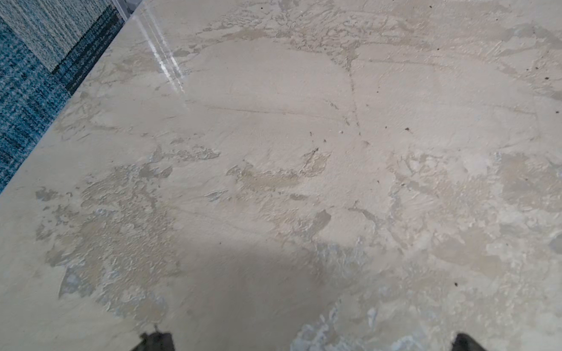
Comparing pixel (x=71, y=24) with pixel (x=306, y=139), the nearer to the camera is pixel (x=306, y=139).
The estimated depth of pixel (x=246, y=23) from the camera is 0.319 meters.
Looking through the camera, pixel (x=15, y=338) is about 0.175 meters away.
